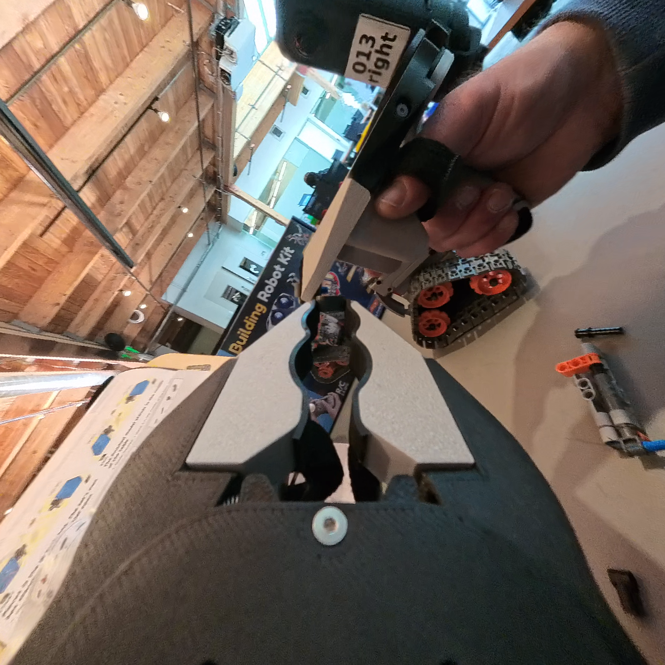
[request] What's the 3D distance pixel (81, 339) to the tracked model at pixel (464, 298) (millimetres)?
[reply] 6260 millimetres.
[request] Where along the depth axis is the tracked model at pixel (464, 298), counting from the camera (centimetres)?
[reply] 32.6 centimetres.
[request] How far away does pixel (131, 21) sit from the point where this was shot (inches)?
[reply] 115.7 inches.
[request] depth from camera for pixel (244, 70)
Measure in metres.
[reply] 3.710 metres.
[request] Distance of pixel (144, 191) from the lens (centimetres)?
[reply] 417.4 centimetres.
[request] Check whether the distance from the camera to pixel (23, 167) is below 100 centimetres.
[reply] No.
